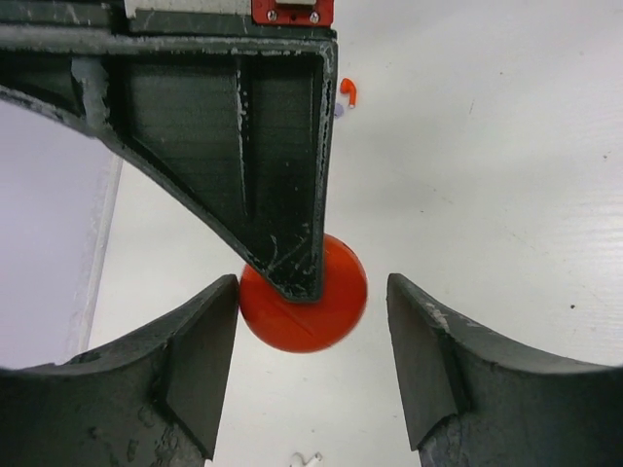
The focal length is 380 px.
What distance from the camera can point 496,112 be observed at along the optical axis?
0.305 metres

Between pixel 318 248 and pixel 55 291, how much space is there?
59.0 cm

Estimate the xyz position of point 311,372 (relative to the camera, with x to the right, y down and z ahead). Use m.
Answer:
(-0.006, 0.128, 0.349)

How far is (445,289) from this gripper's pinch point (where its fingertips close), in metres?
0.182

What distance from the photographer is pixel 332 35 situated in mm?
91

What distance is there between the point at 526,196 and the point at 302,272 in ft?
0.735

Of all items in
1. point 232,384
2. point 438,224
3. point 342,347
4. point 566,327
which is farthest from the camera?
point 232,384

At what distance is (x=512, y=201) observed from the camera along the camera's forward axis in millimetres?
284

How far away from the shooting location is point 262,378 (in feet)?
1.244

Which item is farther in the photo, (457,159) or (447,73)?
(447,73)

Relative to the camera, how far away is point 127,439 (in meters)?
0.061

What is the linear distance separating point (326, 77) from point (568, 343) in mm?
248

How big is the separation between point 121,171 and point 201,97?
0.623 m

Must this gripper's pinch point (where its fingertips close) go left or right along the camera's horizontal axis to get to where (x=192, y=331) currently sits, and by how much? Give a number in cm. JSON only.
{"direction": "left", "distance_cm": 2.8}

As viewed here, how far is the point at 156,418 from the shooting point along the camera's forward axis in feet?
0.224

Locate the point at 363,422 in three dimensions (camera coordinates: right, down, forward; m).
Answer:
(0.038, 0.156, 0.311)

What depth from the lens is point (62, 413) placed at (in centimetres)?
4.8

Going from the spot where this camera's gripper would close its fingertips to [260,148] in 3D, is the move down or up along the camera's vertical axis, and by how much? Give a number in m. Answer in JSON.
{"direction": "up", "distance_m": 0.043}

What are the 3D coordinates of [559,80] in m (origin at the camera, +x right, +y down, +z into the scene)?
(0.183, -0.116, 0.284)

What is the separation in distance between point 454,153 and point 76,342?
0.596m

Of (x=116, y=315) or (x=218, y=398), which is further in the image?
(x=116, y=315)

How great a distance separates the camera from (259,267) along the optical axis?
0.126 metres

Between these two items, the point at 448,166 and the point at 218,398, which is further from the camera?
the point at 448,166

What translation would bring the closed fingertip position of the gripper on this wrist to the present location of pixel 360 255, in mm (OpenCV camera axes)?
(42, 1, 198)

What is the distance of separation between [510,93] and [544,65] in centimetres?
3.0

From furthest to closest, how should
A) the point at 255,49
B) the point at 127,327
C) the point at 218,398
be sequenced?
the point at 127,327 → the point at 218,398 → the point at 255,49

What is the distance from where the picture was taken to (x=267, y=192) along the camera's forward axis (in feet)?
0.379
